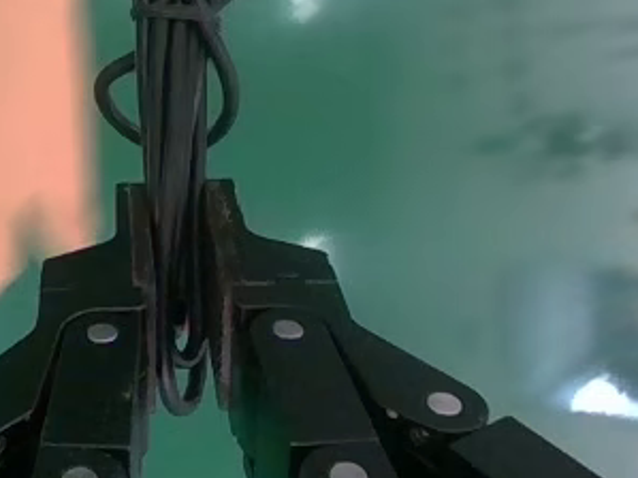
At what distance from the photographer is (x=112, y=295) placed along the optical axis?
0.123 metres

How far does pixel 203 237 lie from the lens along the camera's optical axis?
0.146 m

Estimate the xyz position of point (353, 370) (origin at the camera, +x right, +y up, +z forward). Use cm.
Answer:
(0.3, -1.5, 11.3)

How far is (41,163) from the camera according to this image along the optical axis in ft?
1.646

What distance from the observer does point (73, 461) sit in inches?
3.55

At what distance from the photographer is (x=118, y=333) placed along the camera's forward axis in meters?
0.114

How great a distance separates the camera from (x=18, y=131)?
48.5cm

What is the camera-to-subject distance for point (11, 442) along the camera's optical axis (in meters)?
0.097

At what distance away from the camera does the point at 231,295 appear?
12.6 cm

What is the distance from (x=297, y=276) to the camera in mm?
132
